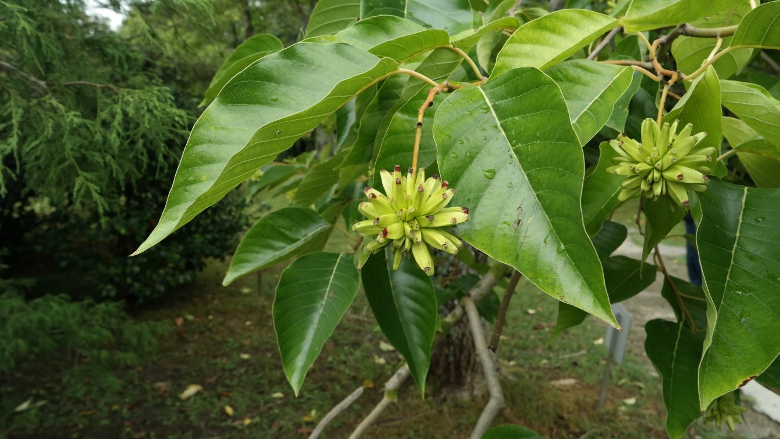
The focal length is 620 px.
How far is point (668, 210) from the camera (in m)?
0.334
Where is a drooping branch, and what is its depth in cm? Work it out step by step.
Position in the image: (503, 311)
Edges: (490, 350), (517, 271)
Size in the image = sqrt((517 - 490)^2 + (350 - 271)^2) = 83 px
True size ≈ 6.7 cm
Depth = focal length * true size / size in the image = 620 * 6.7 / 83 = 50.0 cm
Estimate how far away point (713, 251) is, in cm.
31.7
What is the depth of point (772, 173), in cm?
37.4
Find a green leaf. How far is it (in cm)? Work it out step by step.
Position in the image: (262, 122)
Edges: (133, 253), (353, 47)
Size in the image = sqrt((353 - 133)^2 + (253 - 47)^2) = 301 px
True size ≈ 14.3 cm
Depth = focal length * true size / size in the image = 620 * 14.3 / 301 = 29.5 cm
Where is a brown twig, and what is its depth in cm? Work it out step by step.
Position in the image: (420, 119)
Edges: (412, 169), (436, 85)
Size in the image = sqrt((436 - 412)^2 + (169 - 85)^2) = 87 px
True size ≈ 4.5 cm
Depth = focal length * true size / size in the image = 620 * 4.5 / 87 = 32.1 cm
